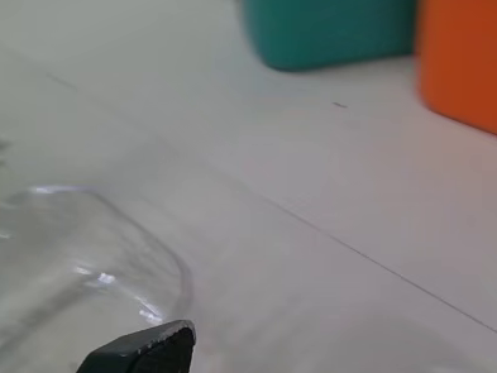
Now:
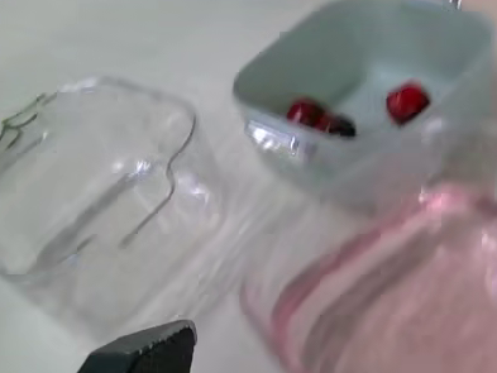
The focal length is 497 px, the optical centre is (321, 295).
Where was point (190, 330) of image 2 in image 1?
on the gripper
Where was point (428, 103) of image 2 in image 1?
hidden
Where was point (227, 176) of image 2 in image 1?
[201, 314]
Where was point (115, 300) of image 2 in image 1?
out of view
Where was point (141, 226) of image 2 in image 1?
hidden
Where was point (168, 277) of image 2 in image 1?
out of view
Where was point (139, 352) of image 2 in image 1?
on the gripper
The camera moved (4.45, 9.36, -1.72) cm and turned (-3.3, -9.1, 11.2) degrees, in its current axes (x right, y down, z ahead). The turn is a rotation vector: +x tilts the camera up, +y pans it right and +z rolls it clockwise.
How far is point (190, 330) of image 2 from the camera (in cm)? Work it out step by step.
Same point in image 1: it moves with the camera, so can't triangulate
Estimated depth: about 9.8 cm
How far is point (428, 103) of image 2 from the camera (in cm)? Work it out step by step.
Same point in image 1: hidden, so can't triangulate
Estimated depth: about 34.1 cm
